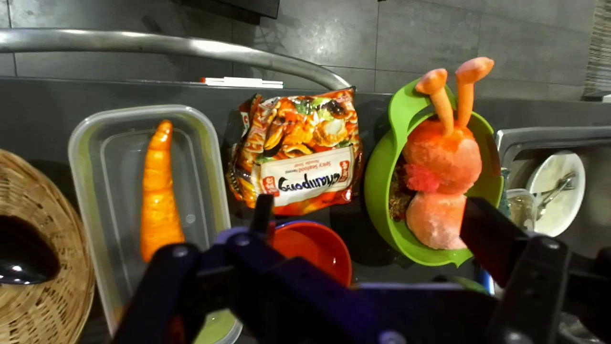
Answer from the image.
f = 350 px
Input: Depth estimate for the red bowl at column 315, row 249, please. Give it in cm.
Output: 42.3 centimetres
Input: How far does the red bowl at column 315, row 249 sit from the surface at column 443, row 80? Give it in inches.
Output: 9.3 inches
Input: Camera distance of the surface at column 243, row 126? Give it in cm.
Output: 37.9 centimetres
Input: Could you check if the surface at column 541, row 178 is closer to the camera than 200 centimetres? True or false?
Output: true
